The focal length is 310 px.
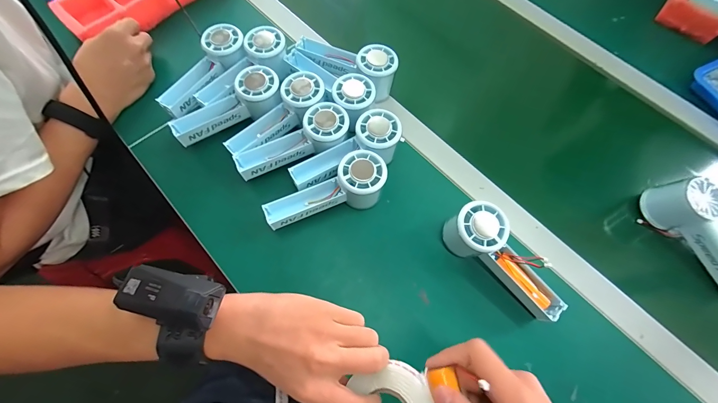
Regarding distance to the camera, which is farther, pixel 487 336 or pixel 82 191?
pixel 82 191

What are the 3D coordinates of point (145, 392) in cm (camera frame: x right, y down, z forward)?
(-52.8, 47.4, 76.4)

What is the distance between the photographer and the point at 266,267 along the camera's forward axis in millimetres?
379

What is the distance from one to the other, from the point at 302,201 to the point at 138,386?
752 mm

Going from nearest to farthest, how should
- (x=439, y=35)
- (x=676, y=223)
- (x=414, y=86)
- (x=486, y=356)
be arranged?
1. (x=486, y=356)
2. (x=676, y=223)
3. (x=439, y=35)
4. (x=414, y=86)

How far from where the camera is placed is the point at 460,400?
21.9cm

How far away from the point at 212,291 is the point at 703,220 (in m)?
0.528

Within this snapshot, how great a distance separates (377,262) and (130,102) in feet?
1.382

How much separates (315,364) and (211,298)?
89 mm

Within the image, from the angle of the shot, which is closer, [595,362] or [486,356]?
[486,356]

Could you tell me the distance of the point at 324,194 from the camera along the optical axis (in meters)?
0.390

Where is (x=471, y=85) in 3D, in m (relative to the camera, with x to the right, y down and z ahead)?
(0.405, -0.416, 1.110)

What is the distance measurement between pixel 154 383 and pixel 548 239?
935 mm

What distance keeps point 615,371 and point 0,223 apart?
2.270 feet

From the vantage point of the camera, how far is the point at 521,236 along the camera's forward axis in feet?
1.260

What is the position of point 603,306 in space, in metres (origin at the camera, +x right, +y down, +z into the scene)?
(0.287, 0.124, 0.363)

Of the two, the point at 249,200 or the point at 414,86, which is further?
the point at 414,86

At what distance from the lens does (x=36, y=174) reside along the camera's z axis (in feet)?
1.054

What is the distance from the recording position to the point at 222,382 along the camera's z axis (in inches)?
15.79

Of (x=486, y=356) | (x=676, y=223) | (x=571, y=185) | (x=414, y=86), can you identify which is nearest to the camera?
(x=486, y=356)

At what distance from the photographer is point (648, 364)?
33.8 cm

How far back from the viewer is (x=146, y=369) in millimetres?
770

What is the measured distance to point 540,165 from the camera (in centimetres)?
101.7
